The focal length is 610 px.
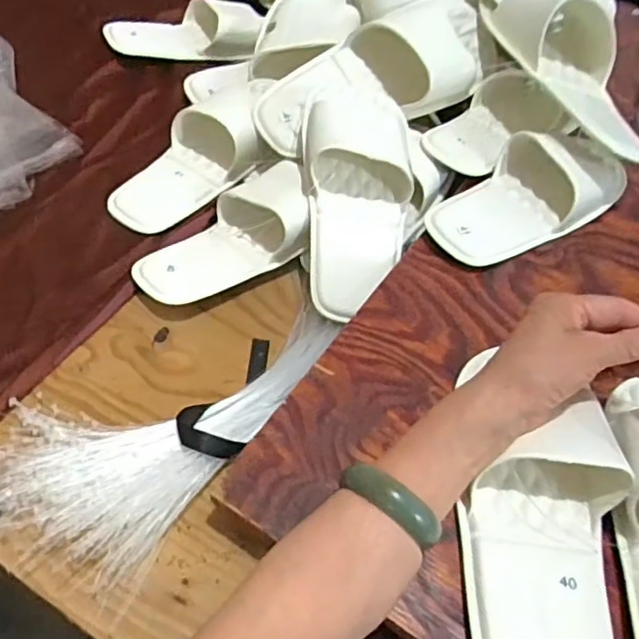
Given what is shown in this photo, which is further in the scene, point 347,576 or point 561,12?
point 561,12

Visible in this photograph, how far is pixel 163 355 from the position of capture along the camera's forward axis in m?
0.514

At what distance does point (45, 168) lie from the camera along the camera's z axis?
636 millimetres

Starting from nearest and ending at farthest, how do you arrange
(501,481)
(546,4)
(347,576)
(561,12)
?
(347,576), (501,481), (546,4), (561,12)

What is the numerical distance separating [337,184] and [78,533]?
35.5 centimetres

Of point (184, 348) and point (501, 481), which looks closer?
point (501, 481)

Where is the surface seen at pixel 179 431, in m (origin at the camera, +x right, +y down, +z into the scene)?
(-0.104, 0.084, 0.448)

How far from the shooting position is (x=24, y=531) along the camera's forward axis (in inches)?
16.14

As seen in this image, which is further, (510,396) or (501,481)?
(501,481)

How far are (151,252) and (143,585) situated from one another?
31.2cm

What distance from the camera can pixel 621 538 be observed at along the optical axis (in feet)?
1.288

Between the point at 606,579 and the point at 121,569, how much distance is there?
1.016ft

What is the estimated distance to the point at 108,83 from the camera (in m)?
0.739

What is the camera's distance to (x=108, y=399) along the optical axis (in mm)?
482

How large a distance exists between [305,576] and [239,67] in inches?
24.24

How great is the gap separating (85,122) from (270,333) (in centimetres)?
35.3

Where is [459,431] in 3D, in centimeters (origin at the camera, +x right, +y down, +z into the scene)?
(8.0, 6.5, 35.5)

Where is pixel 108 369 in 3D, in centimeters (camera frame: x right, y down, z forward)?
(-17.6, 4.2, 50.1)

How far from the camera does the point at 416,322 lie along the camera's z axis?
496 mm

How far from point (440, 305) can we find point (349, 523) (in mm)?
237

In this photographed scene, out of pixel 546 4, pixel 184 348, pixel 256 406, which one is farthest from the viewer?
pixel 546 4

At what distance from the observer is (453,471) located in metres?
0.353

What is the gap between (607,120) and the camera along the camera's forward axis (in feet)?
1.994
